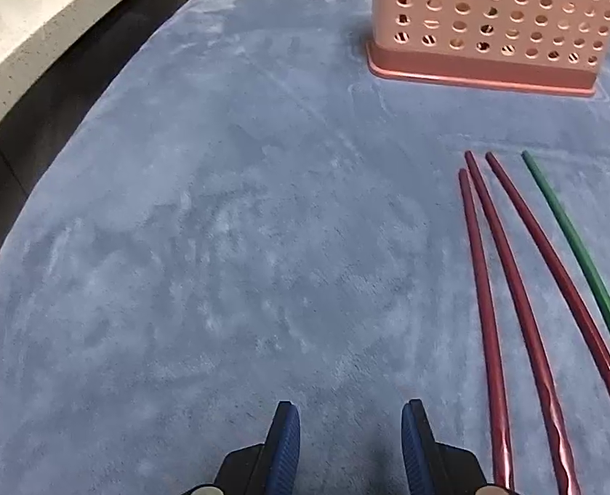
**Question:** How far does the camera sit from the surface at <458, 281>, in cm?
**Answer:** 19.7 cm.

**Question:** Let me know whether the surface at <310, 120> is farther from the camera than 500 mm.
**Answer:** No.

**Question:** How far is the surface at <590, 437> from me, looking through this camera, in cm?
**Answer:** 14.7 cm.

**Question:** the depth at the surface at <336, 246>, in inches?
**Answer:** 8.4 in.

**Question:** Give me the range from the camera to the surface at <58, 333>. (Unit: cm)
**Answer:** 19.8 cm.

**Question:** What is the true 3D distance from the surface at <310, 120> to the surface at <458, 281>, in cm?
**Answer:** 14.1 cm.

